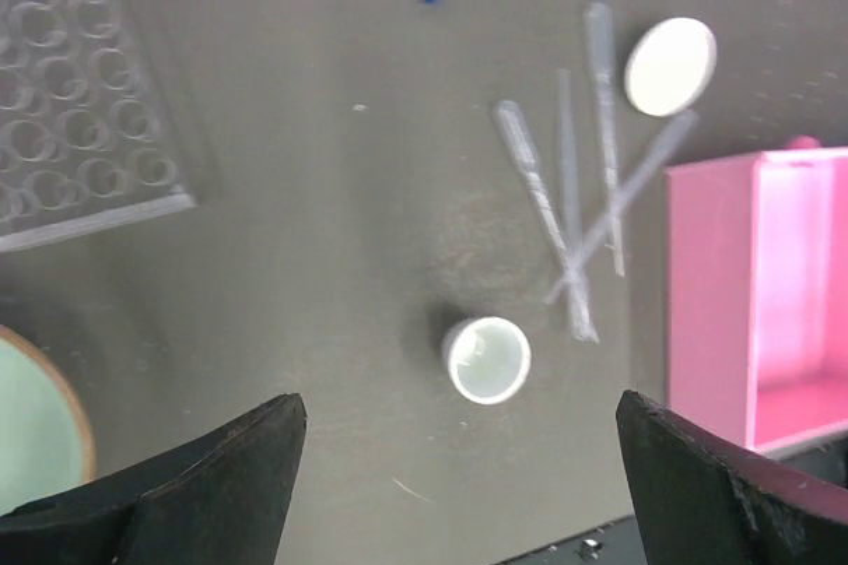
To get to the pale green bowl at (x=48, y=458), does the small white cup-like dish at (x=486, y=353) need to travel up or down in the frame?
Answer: Down.
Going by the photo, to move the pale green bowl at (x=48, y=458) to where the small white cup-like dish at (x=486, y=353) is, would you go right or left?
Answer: Right.
